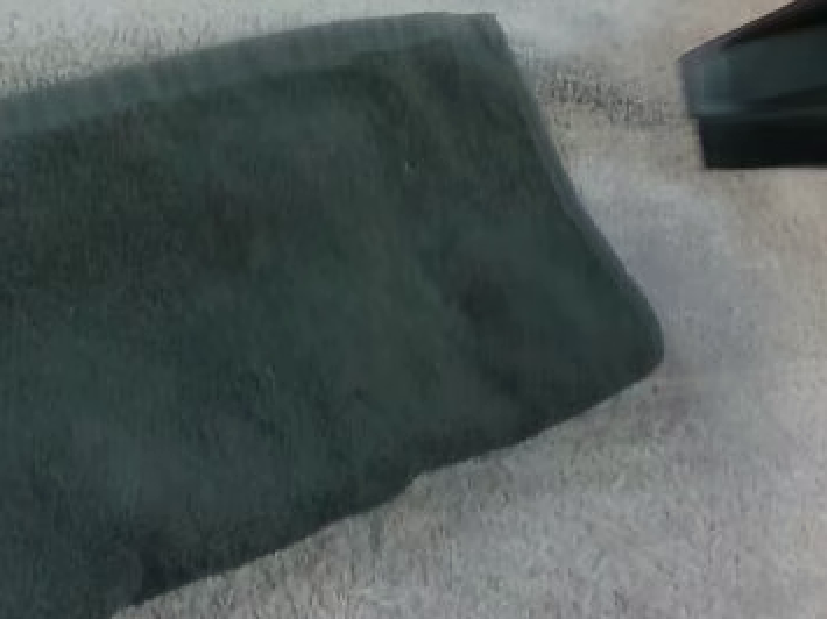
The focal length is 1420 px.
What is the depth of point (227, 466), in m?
0.394
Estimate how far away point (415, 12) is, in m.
0.503
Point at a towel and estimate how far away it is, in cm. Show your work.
Pixel: (131, 312)
Opposite edges: (56, 84), (273, 550)
Size in pixels = sqrt((273 - 56)^2 + (550 - 84)^2) = 514 px
Physical size ≈ 14.6 cm
Depth = focal length * physical size / size in pixels = 1420 * 14.6 / 514 = 40.3 cm
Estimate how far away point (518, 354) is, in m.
0.469
